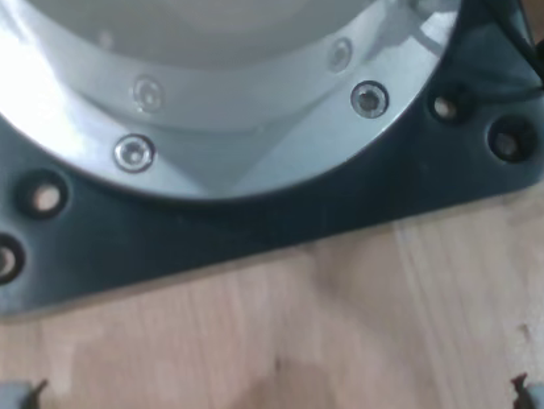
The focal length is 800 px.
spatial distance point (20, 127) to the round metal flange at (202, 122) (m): 0.039
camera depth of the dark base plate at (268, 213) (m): 0.189
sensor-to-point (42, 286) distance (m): 0.182
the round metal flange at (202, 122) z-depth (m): 0.174
